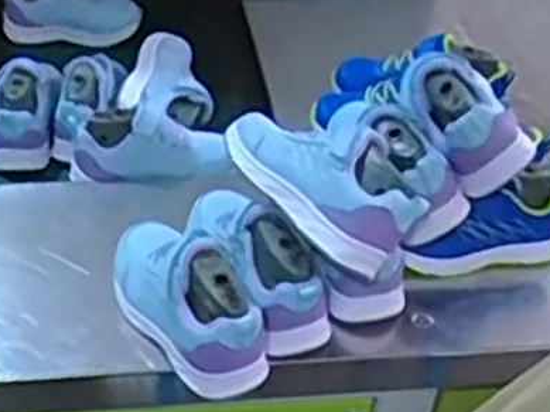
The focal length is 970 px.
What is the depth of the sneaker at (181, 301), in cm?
72.3
